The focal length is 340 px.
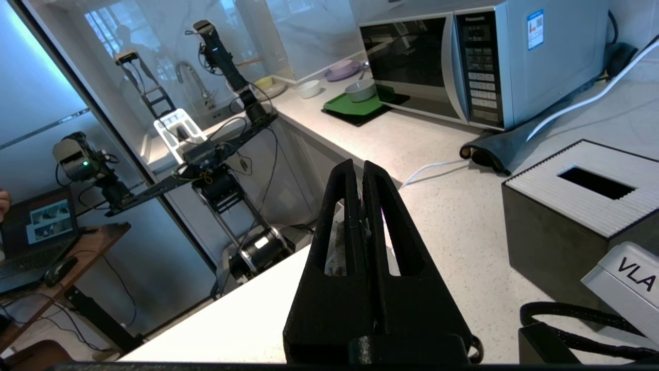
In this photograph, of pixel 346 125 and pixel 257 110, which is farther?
pixel 257 110

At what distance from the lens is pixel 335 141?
1067 millimetres

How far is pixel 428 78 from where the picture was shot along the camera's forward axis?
82.6cm

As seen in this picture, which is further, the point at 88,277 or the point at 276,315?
the point at 88,277

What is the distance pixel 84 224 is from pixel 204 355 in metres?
1.060

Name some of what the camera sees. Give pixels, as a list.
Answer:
- tea bag [337, 242]

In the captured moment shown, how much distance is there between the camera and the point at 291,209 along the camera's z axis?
1902 millimetres

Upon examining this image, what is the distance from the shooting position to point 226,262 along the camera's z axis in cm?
172.0

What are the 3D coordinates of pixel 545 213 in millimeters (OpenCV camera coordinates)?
(238, 29, 376)

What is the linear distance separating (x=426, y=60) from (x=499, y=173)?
0.319m

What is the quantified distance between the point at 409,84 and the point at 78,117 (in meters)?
1.301

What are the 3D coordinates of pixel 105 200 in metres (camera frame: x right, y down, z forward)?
(-0.862, 0.051, 1.284)

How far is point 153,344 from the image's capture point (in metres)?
0.613

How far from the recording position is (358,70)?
5.160ft

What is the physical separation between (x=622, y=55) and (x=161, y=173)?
5.540 feet

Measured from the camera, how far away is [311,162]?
1.565 m

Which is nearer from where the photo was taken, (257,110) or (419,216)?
(419,216)

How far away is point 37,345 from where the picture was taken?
1.160 metres
